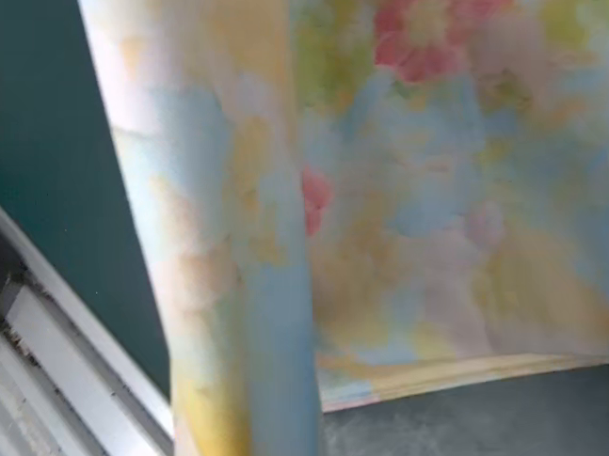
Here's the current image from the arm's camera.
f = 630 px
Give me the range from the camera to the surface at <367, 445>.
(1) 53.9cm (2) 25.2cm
2
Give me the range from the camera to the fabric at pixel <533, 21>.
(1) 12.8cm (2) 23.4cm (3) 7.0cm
2
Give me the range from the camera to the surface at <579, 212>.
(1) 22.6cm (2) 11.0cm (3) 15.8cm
1
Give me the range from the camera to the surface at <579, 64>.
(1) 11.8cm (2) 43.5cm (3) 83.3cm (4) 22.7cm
4
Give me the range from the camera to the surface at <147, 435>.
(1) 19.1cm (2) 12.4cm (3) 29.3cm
3
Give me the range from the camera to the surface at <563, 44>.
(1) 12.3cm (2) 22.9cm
2
